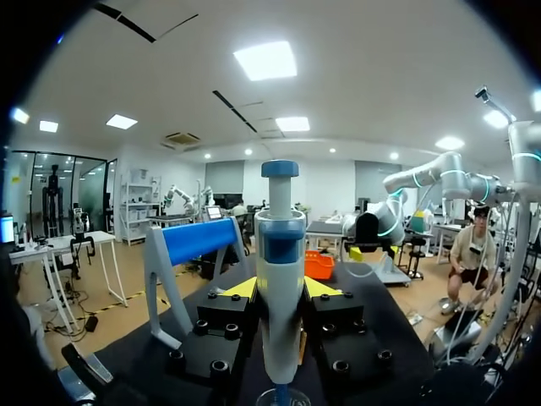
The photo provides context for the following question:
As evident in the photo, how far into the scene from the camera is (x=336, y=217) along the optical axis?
325.4 centimetres

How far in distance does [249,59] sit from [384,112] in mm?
2268

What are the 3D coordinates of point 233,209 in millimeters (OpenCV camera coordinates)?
(-1271, -75, 4894)

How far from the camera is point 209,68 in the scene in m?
1.45

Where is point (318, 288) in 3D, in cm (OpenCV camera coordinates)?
(2.0, 3.9, 8.5)

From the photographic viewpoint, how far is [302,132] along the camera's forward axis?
3.67 m

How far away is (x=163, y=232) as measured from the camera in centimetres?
26.0

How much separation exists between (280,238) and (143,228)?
16.362 feet

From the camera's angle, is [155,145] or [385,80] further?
[155,145]

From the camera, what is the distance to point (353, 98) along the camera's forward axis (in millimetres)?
2086

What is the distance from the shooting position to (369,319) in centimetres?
40.2

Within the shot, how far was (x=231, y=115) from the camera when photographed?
2795 mm

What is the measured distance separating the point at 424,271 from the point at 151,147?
694.6 centimetres

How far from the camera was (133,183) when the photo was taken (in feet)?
10.72

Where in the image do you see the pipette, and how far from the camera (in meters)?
(279, 255), 0.078 meters

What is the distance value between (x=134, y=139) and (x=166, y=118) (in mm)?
1583

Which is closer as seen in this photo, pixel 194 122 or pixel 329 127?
pixel 194 122

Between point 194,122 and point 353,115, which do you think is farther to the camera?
point 194,122
